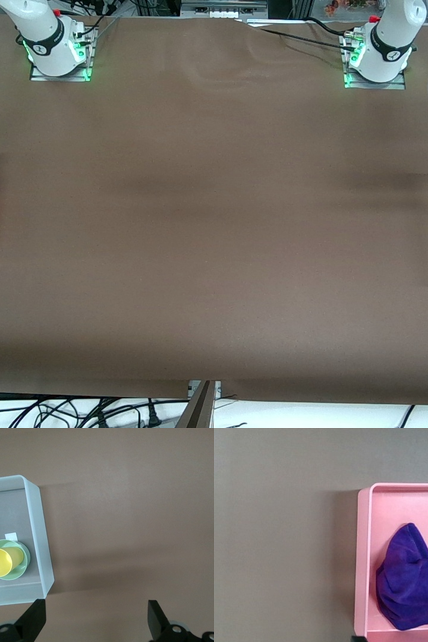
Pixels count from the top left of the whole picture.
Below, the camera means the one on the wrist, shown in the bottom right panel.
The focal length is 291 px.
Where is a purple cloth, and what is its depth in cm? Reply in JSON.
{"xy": [409, 581], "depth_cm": 54.3}
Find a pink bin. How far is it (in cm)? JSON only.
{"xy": [362, 566], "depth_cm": 53.5}
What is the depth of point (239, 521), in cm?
56.8
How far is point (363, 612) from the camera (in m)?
0.525
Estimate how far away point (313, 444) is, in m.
0.552
